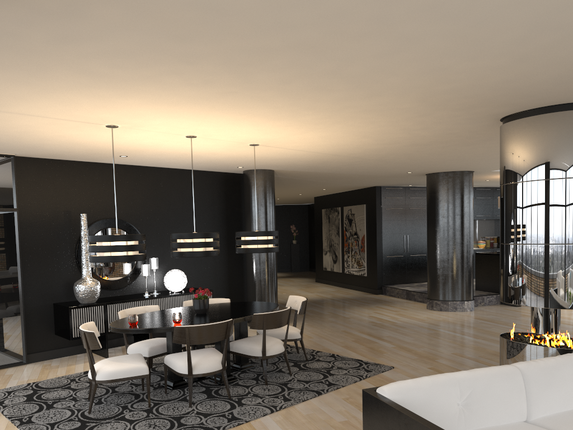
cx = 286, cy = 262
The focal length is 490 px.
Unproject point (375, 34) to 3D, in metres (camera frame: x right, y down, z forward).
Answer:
(0.49, -1.25, 2.72)

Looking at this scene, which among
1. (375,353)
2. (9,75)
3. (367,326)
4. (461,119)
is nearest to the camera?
(9,75)

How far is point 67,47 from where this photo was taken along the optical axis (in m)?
2.80

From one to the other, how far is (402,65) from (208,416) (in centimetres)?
329

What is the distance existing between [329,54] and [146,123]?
7.78 ft

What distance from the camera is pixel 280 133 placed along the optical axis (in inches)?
213

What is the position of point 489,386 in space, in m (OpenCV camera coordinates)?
(1.20, 0.73, 2.91)

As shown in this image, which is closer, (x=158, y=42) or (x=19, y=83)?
(x=158, y=42)

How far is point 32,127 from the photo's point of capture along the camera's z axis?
478cm

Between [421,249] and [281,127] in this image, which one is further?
[421,249]

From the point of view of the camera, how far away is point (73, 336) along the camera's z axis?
21.0 feet

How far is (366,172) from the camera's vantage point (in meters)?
9.39

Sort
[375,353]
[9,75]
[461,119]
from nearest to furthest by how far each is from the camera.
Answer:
[9,75], [461,119], [375,353]

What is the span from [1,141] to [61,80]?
2650mm

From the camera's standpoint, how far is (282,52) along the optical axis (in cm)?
295

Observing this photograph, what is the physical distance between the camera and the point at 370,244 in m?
12.7

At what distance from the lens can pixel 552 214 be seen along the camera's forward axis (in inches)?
177

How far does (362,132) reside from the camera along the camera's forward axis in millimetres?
5494

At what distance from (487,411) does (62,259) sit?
5906mm

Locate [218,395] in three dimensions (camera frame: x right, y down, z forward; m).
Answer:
(-0.70, 1.36, 5.05)

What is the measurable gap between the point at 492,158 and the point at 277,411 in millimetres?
5548

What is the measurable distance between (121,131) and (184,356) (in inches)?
94.4

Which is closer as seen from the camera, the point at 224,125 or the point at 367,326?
the point at 224,125
